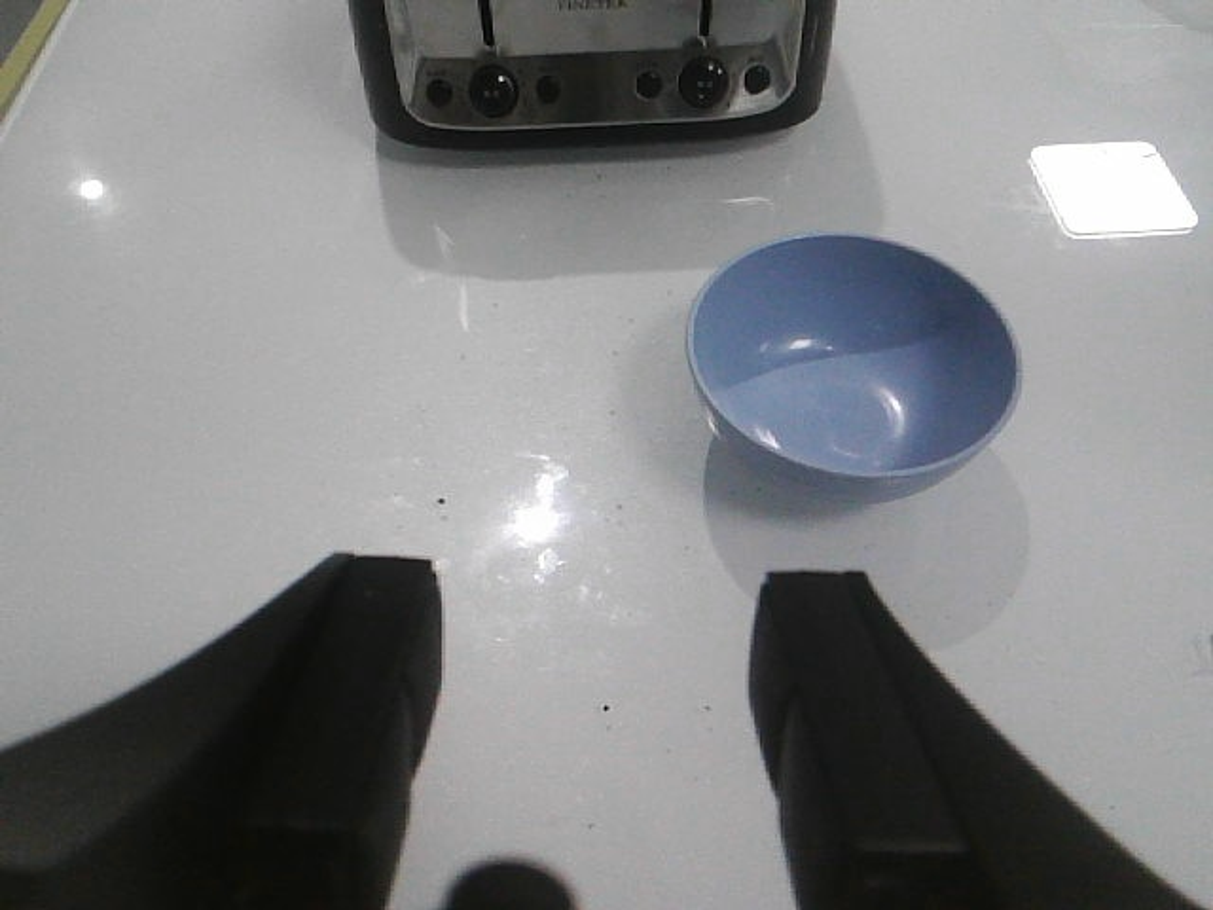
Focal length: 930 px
How much is the width of the blue bowl seen at column 857, row 370? (Unit: cm)
I'd estimate 13.3 centimetres.
The blue bowl seen at column 857, row 370 is how far from the camera? (Unit: cm)
44.1 centimetres or so.
